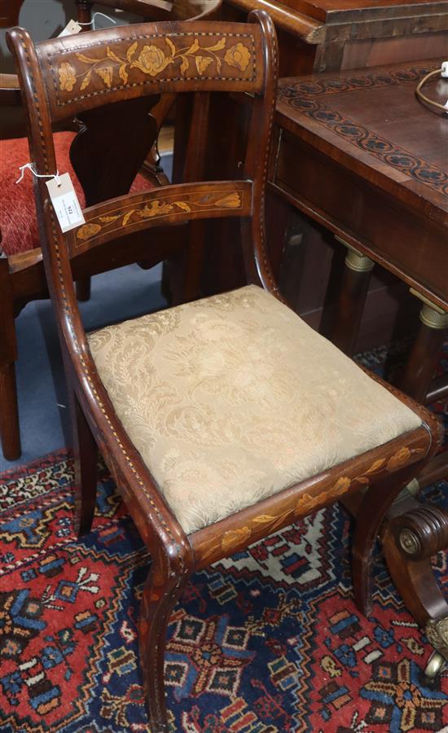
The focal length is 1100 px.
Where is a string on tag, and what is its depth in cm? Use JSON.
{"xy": [37, 174], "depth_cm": 164.5}
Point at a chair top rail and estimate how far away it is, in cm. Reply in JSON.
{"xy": [147, 63], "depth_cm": 172.7}
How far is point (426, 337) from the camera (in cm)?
198.2
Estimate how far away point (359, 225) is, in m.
1.887
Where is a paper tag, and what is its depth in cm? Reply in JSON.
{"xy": [65, 203], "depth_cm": 167.9}
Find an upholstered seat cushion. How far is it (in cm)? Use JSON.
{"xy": [238, 401], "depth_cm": 175.1}
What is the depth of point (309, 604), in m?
2.096
